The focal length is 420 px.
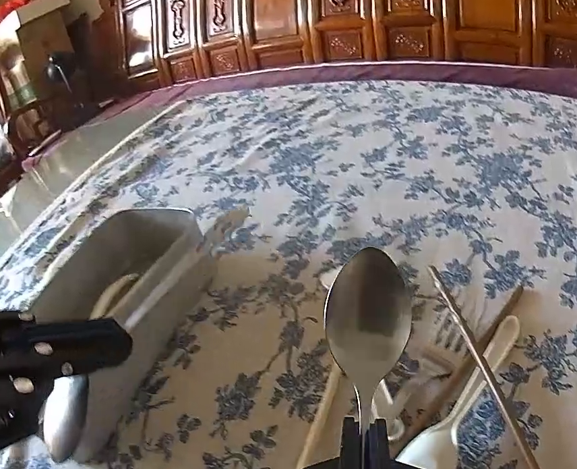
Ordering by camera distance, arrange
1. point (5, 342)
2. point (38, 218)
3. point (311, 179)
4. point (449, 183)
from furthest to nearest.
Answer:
point (38, 218) > point (311, 179) > point (449, 183) > point (5, 342)

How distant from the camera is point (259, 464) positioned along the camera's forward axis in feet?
0.674

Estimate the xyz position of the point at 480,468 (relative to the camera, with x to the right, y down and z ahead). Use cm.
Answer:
(9.6, 11.7, 16.9)

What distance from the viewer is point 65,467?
23.3 cm

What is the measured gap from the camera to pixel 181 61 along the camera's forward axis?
162.5cm

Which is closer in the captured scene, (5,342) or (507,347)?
(5,342)

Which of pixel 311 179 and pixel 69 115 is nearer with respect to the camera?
pixel 311 179

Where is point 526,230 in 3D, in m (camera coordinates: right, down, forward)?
(0.194, -0.011, 0.305)

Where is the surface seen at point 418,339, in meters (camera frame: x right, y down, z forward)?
(0.081, 0.065, 0.245)

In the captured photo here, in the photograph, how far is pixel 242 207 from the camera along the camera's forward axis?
0.429m

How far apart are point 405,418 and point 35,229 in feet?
2.023

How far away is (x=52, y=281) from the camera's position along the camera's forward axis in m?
0.326

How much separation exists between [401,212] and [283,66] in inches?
47.94

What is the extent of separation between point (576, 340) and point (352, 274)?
18.4 centimetres

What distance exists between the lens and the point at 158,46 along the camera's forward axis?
1.655m

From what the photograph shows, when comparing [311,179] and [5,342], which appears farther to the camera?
[311,179]

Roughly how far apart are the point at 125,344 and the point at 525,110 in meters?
0.564

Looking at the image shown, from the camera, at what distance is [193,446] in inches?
8.85

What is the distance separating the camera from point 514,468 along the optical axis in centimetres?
16.3

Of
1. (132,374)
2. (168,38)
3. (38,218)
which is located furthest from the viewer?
(168,38)

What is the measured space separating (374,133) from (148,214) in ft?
0.944

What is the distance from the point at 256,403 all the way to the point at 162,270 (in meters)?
0.118

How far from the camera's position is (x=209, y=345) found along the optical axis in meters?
0.288
